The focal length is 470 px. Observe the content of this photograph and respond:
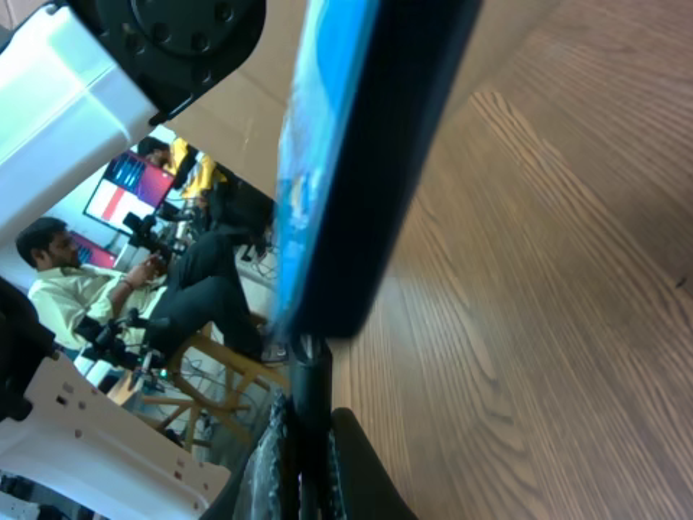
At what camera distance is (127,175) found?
113.04 inches

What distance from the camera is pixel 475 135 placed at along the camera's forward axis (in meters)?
0.676

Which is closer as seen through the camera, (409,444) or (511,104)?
(409,444)

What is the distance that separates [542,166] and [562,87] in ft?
0.388

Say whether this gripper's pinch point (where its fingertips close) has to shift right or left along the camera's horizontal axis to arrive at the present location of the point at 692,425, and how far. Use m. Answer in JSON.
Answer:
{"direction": "right", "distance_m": 0.222}

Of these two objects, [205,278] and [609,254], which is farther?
[205,278]

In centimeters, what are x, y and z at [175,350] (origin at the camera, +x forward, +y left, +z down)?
(183.1, 68.0, 35.8)

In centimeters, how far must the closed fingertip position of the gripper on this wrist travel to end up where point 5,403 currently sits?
24.5

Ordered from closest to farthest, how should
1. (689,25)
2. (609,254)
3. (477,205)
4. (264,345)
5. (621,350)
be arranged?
(621,350) → (609,254) → (689,25) → (477,205) → (264,345)

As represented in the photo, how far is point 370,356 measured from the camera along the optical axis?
61.4cm

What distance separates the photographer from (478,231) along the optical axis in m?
0.564

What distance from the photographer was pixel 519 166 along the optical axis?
1.852 ft

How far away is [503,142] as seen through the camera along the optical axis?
61.4cm

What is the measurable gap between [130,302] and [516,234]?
187.0cm

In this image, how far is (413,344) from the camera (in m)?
0.557

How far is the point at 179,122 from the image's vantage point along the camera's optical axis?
747 mm

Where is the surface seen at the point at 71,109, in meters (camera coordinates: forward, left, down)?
(0.180, 0.110, -0.060)

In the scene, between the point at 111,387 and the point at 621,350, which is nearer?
the point at 621,350

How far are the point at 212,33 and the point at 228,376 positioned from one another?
236.1 cm

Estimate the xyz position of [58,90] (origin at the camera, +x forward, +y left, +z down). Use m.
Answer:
(0.177, 0.113, -0.066)

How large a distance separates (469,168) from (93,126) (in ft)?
1.763

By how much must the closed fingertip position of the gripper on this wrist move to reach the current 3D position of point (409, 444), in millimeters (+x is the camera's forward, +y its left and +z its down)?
(388, -68, 154)

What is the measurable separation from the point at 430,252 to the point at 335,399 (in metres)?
0.232

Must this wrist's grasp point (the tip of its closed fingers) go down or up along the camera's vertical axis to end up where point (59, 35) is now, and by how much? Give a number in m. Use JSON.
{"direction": "up", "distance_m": 0.118}

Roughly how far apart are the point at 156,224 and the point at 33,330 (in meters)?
2.279

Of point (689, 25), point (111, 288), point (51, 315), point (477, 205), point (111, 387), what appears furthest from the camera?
point (111, 288)

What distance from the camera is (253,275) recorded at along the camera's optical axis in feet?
10.971
